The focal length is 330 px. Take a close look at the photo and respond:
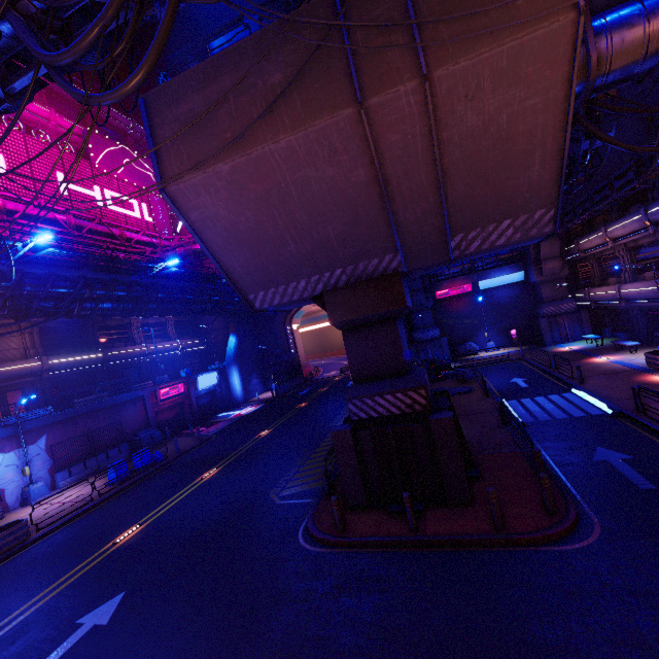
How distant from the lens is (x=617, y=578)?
676 cm

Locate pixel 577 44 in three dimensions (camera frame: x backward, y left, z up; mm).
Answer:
(-6445, -4844, 5569)

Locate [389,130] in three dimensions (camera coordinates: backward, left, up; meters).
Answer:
(-7.77, -1.42, 4.70)

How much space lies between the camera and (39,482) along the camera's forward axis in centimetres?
1952

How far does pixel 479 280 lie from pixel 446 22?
32521 millimetres

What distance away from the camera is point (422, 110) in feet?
24.4

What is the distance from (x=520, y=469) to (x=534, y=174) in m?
9.29

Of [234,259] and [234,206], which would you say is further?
[234,259]

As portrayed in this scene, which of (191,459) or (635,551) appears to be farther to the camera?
(191,459)

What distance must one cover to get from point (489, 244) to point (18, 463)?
89.5 feet

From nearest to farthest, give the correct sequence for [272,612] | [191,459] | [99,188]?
[272,612], [191,459], [99,188]

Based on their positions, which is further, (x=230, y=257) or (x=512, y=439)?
(x=512, y=439)

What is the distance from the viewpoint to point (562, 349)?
2911 centimetres

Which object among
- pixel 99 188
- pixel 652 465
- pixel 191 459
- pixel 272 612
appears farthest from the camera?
pixel 99 188

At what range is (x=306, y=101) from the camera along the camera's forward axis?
25.6 ft

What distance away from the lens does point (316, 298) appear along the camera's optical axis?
40.3 feet

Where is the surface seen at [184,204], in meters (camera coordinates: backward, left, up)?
(-9.41, 4.13, 3.57)

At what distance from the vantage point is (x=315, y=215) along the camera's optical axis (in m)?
9.45

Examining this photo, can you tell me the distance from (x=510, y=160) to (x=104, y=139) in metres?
42.7

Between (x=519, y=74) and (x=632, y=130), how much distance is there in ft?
52.3

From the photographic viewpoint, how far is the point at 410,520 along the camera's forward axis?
923 centimetres

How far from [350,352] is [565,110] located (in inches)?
335

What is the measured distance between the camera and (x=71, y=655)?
787cm
